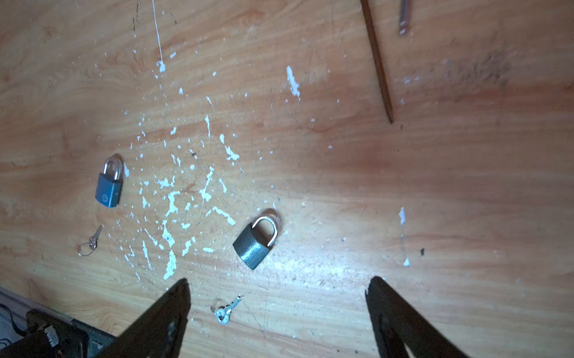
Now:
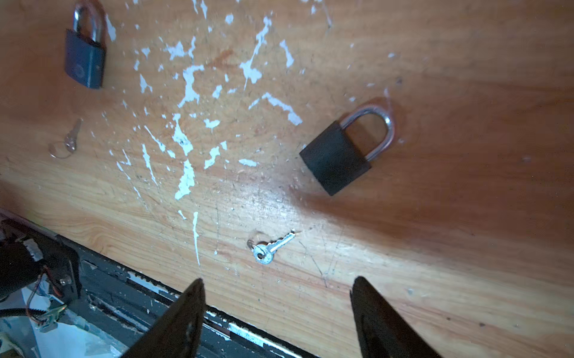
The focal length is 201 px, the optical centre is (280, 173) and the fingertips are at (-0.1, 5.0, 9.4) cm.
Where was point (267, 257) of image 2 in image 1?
[225, 318]
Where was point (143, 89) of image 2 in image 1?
[144, 205]
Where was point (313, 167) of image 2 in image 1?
[239, 253]
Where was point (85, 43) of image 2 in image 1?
[109, 182]
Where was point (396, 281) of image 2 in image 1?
[303, 326]
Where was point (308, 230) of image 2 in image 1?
[248, 294]
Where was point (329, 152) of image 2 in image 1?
[247, 243]
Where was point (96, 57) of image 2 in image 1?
[115, 188]
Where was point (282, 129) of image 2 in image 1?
[225, 227]
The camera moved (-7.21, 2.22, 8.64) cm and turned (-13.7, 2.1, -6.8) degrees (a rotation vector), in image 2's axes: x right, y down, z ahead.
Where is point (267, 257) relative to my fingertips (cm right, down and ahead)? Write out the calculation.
Match in image 1: (225, 318)
Lens distortion: small
With the camera's turn undone = (225, 318) rotated by (13.7, -2.1, 6.8) degrees = (212, 249)
Shift in x = 212 − 267 = -55 px
Pixels from centre = 212 − 280 = -68 px
Depth = (focal length × move right − pixels from centre × move ahead) ÷ shift = (201 × (-7.21) − (-68) × 8.64) ÷ (-55) = (-1449.21 − (-587.52)) ÷ (-55) = -861.69 ÷ (-55) = 15.7 cm
Right of the camera ≈ -1.1 cm
Down from the camera ≈ 6.2 cm
Offset = (right, down, depth) − fingertips = (-1.1, 6.2, 15.7) − (-0.1, 5.0, 9.4) = (-1.0, 1.2, 6.3) cm
Would closing now pinch that exact spot? no
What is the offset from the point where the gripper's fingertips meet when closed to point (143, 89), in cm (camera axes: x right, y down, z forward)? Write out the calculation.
Match in image 1: (144, 205)
Lens distortion: small, but non-square pixels can throw off triangulation
Depth by eye ≈ 17.3 cm
Right of the camera ≈ -11.7 cm
Down from the camera ≈ -6.7 cm
Offset = (right, down, depth) − fingertips = (-11.7, -6.7, 17.3) − (-0.1, 5.0, 9.4) = (-11.6, -11.7, 7.9) cm
Would closing now pinch that exact spot? no
